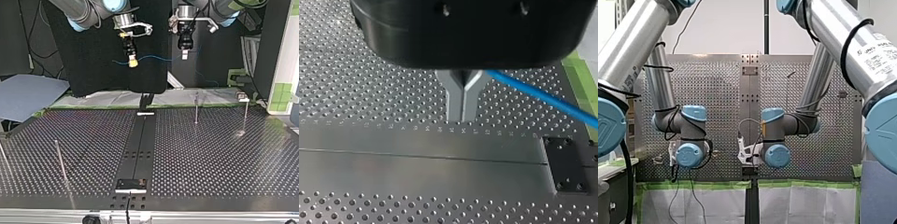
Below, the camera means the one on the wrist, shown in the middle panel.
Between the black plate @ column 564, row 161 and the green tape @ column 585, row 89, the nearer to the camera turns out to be the black plate.
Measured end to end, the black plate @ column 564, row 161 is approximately 0.095 m.
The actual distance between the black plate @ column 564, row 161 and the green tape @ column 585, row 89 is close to 0.191 m.
